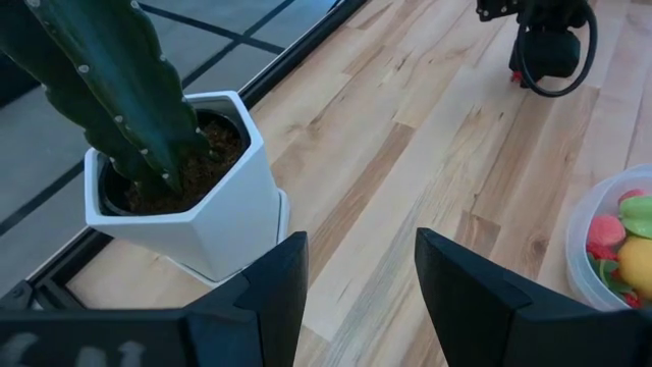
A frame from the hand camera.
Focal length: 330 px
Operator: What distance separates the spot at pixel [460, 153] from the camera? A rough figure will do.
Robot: 40 cm
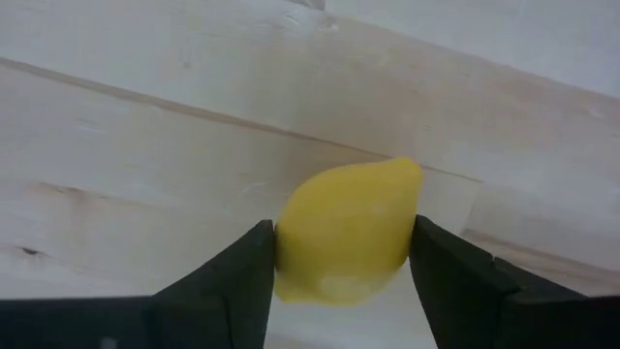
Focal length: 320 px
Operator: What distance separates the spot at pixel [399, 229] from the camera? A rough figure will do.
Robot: 10 cm
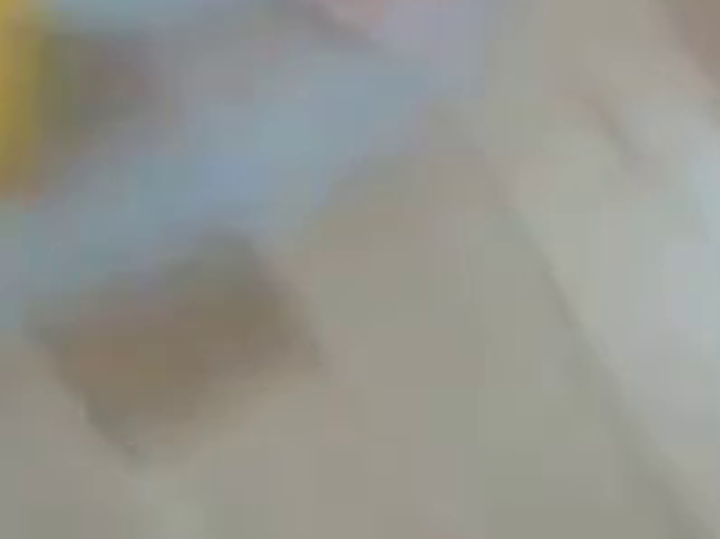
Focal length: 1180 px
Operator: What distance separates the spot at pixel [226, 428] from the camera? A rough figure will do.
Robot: 22 cm
